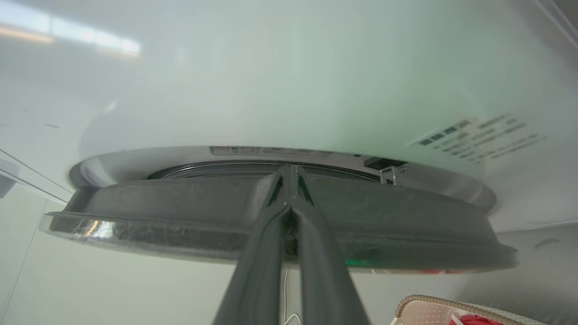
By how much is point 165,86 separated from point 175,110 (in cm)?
1.4

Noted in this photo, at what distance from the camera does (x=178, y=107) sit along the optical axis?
0.089m

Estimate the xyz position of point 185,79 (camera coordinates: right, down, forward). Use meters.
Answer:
(-0.034, -0.028, 0.076)

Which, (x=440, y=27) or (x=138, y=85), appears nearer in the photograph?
(x=440, y=27)

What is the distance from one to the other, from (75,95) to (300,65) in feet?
0.291

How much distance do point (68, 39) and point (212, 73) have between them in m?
0.042

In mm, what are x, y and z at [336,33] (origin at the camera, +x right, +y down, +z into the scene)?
(13, -33, 58)

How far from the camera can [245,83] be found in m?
0.076

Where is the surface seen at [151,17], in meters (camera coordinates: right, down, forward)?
(-0.034, -0.036, 0.055)

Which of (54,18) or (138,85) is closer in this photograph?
(54,18)

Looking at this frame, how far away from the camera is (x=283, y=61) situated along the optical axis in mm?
67

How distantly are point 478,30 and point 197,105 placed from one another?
0.303 feet

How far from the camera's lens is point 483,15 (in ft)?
0.176

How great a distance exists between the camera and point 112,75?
7.5 centimetres

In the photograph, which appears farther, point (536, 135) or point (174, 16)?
point (536, 135)

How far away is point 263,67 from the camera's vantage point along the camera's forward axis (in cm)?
7.0

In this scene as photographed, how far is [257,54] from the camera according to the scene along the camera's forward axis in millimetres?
65

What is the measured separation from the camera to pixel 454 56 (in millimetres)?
64

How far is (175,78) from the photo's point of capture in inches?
2.97

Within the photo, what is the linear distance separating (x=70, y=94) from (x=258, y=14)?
0.274ft

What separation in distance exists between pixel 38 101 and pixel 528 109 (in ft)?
0.648
